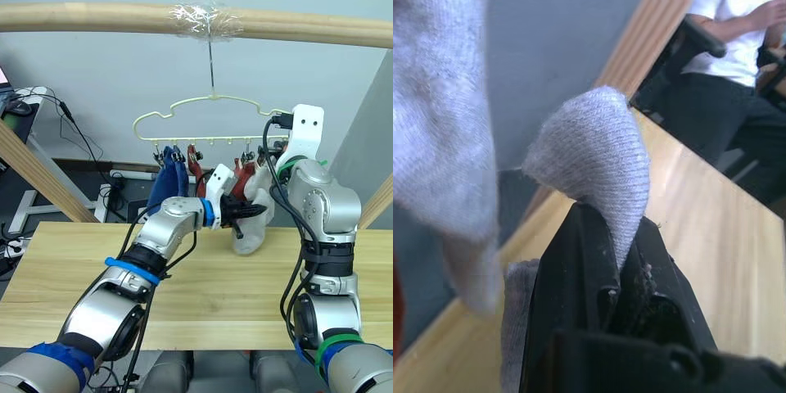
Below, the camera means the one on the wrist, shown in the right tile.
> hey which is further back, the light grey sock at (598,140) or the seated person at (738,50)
The farther one is the seated person.
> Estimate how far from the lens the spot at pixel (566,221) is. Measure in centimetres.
7.8 cm from the camera.
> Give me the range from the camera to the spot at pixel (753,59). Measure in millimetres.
About 1038 mm.
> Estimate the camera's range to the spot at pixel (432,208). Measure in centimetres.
Close to 7.4 cm.
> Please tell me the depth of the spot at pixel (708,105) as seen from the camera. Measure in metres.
Roughly 0.985 m from the viewpoint.
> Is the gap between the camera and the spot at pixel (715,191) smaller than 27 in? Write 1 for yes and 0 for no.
1
